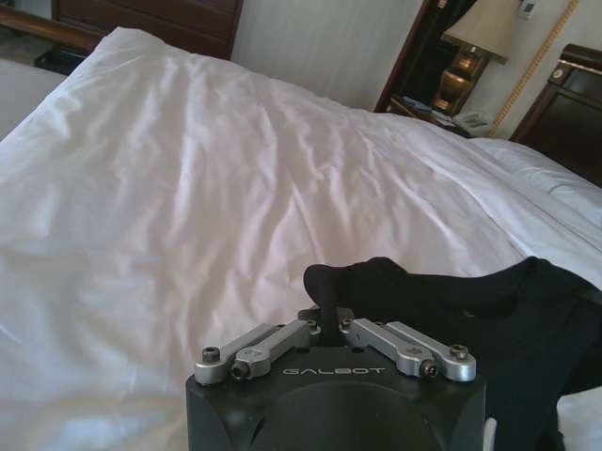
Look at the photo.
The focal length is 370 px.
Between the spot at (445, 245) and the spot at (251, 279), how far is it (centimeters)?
The spot at (251, 279) and the spot at (445, 245) sit about 46.5 cm from each other.

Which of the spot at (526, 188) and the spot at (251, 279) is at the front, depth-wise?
Measured from the camera, the closer of the spot at (526, 188) and the spot at (251, 279) is the spot at (251, 279).

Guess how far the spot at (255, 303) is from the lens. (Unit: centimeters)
The distance between the lens and the spot at (255, 303) is 44.8 cm.

